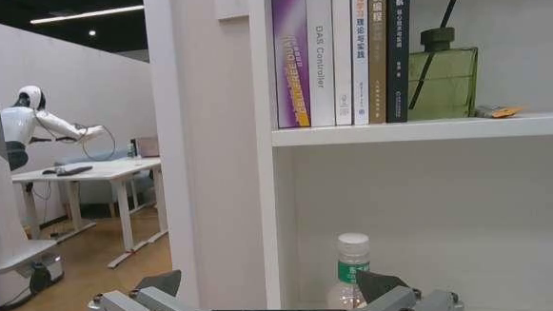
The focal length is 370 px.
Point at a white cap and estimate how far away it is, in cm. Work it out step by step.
Pixel: (353, 243)
Edge pixels: (337, 244), (368, 244)
Apparent size = 368 - 337 = 31 px
Physical size ≈ 3.9 cm
Distance = focal length × physical size / apparent size = 370 × 3.9 / 31 = 46.5 cm
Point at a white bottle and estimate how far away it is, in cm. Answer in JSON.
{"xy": [345, 296], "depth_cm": 48.0}
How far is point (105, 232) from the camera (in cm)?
380.1
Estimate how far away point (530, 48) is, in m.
0.570
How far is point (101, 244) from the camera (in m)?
3.452
